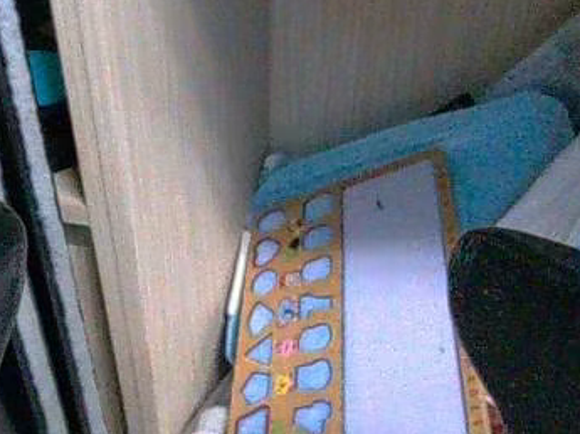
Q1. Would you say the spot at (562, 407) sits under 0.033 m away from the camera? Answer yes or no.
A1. No.

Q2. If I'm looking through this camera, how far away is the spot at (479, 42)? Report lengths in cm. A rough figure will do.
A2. 60 cm.

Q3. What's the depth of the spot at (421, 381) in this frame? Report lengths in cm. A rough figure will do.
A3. 46 cm.

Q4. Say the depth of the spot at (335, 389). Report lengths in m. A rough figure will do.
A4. 0.48 m.

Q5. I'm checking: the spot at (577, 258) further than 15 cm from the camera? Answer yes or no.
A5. No.

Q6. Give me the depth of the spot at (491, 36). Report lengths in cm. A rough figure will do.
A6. 59 cm.

